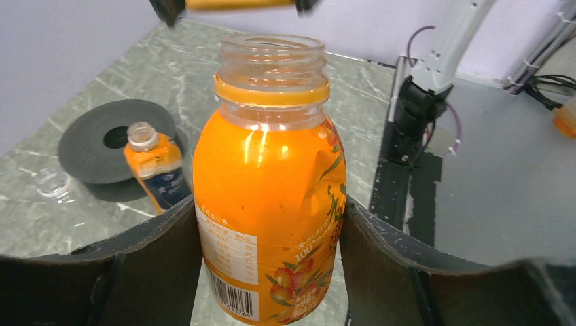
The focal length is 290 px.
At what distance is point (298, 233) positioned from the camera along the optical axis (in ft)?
0.33

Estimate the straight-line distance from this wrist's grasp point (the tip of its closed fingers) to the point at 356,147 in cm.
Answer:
50.3

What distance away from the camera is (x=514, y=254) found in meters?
0.50

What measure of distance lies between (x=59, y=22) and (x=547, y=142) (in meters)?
1.10

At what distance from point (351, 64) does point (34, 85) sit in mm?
735

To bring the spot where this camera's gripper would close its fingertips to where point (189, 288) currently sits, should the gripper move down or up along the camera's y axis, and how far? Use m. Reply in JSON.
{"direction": "down", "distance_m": 0.031}

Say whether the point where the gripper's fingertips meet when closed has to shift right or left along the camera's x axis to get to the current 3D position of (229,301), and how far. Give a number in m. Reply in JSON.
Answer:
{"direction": "left", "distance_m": 0.018}

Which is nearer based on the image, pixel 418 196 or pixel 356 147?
pixel 418 196

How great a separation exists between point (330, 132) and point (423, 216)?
1.626 ft

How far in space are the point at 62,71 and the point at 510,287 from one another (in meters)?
0.83

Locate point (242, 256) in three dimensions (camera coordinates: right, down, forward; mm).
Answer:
(-16, 33, 105)

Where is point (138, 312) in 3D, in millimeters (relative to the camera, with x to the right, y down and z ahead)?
(-38, 38, 75)

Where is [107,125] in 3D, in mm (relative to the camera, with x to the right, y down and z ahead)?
(-336, -73, 544)

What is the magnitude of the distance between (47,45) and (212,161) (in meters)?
0.73

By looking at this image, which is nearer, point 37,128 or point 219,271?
point 219,271

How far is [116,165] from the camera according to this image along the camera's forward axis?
1.615 ft

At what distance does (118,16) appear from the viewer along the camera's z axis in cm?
74.3

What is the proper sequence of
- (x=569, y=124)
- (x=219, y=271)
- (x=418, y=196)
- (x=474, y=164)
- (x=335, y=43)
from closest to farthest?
(x=219, y=271)
(x=418, y=196)
(x=474, y=164)
(x=569, y=124)
(x=335, y=43)

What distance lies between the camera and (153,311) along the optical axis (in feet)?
0.27

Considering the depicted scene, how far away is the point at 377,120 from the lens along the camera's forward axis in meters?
0.68

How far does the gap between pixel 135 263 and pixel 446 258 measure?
79mm

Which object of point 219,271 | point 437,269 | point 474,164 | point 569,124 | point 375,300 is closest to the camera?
point 437,269

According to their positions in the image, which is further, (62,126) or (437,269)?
(62,126)

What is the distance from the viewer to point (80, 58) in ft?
2.22

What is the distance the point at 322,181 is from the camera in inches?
4.06

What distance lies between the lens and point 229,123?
0.10 meters

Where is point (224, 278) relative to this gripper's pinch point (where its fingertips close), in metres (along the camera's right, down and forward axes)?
(-0.019, 0.028, -0.033)
